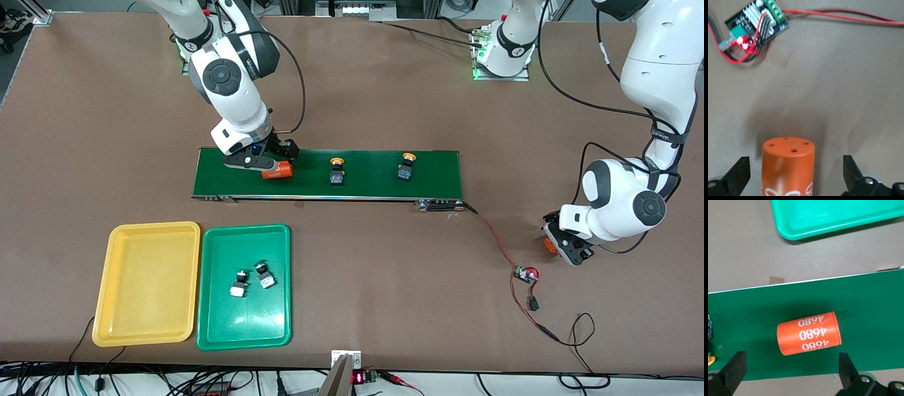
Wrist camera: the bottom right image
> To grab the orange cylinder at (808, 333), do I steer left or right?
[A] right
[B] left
A
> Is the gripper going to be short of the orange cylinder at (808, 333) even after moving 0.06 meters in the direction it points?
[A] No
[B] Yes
A
